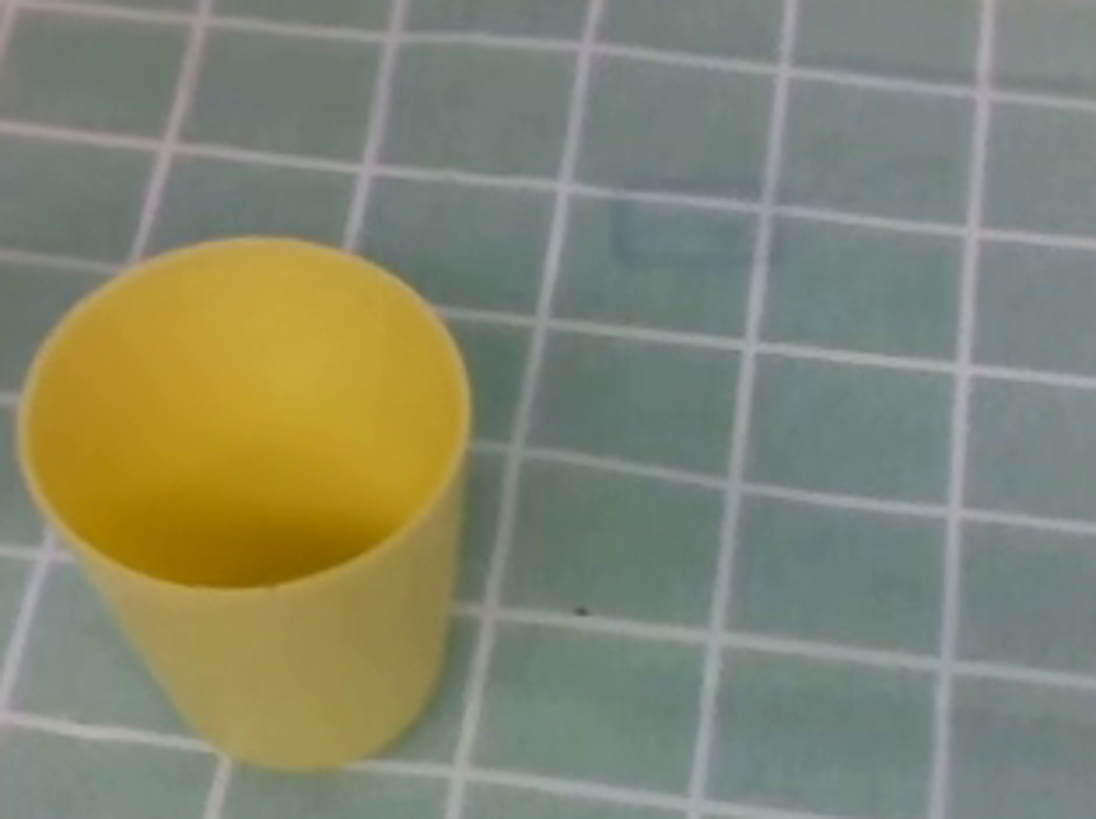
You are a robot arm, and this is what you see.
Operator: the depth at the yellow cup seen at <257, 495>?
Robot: It's 43.6 centimetres away.
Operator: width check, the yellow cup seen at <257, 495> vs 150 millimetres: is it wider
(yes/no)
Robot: no
